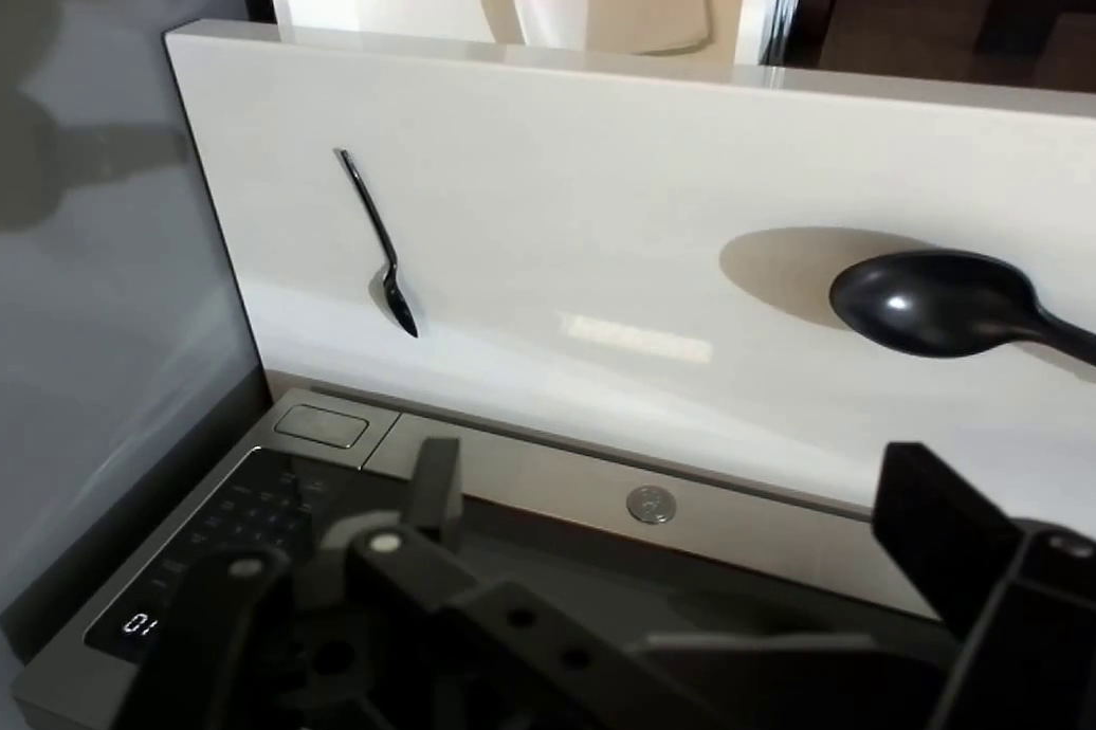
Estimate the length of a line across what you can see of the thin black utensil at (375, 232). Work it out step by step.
Actual size ~ 13.1 cm
Edges: (347, 150), (411, 334)
Size in the image = sqrt((411 - 347)**2 + (334 - 150)**2) = 195 px
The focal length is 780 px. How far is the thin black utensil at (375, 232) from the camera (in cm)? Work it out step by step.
Depth = focal length * actual size / size in the image = 780 * 13.1 / 195 = 52.4 cm
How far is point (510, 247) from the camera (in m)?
0.50
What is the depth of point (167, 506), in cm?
60.0
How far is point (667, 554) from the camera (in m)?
0.51
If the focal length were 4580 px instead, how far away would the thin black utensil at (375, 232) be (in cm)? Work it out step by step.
Depth = focal length * actual size / size in the image = 4580 * 13.1 / 195 = 307.7 cm
